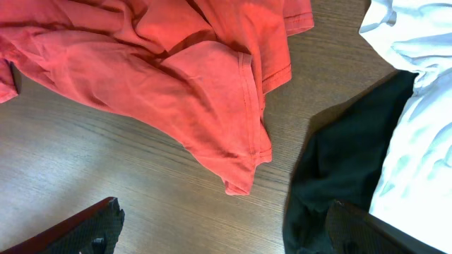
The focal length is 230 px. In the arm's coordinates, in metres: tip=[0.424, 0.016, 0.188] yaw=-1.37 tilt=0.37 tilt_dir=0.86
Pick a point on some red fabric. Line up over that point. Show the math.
Red fabric: at (174, 63)
Spot straight below the gripper: (260, 136)
Gap right in the image ≈ -0.102 m
Gap up in the image ≈ 0.084 m
Image right, in the arm's axes = (cos(yaw), sin(yaw)) = (cos(-1.37), sin(-1.37)) = (0.199, -0.980)
Image up, in the arm's axes = (-sin(yaw), cos(yaw)) = (0.980, 0.199)
Move = gap right × image right + gap up × image up = -0.102 × (0.199, -0.980) + 0.084 × (0.980, 0.199) = (0.062, 0.117) m
Target = tip + move = (0.424, 0.016) + (0.062, 0.117) = (0.486, 0.133) m
Distance to move = √(0.062² + 0.117²) = 0.132 m
Lined up before the move (within 0.02 m)? 0.132 ≥ 0.02, so no
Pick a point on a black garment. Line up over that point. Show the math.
Black garment: at (337, 173)
Spot straight below the gripper: (260, 136)
Gap right in the image ≈ 0.084 m
Gap up in the image ≈ -0.037 m
Image right, in the arm's axes = (cos(yaw), sin(yaw)) = (cos(-1.37), sin(-1.37)) = (0.199, -0.980)
Image up, in the arm's axes = (-sin(yaw), cos(yaw)) = (0.980, 0.199)
Move = gap right × image right + gap up × image up = 0.084 × (0.199, -0.980) + (-0.037) × (0.980, 0.199) = (-0.020, -0.090) m
Target = tip + move = (0.424, 0.016) + (-0.020, -0.090) = (0.404, -0.074) m
Distance to move = √((-0.020)² + (-0.090)²) = 0.092 m
Lined up before the move (within 0.02 m)? 0.092 ≥ 0.02, so no
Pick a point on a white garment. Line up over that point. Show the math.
White garment: at (405, 29)
Spot straight below the gripper: (260, 136)
Gap right in the image ≈ 0.137 m
Gap up in the image ≈ 0.111 m
Image right, in the arm's axes = (cos(yaw), sin(yaw)) = (cos(-1.37), sin(-1.37)) = (0.199, -0.980)
Image up, in the arm's axes = (-sin(yaw), cos(yaw)) = (0.980, 0.199)
Move = gap right × image right + gap up × image up = 0.137 × (0.199, -0.980) + 0.111 × (0.980, 0.199) = (0.136, -0.112) m
Target = tip + move = (0.424, 0.016) + (0.136, -0.112) = (0.560, -0.096) m
Distance to move = √(0.136² + (-0.112)²) = 0.176 m
Lined up before the move (within 0.02 m)? 0.176 ≥ 0.02, so no
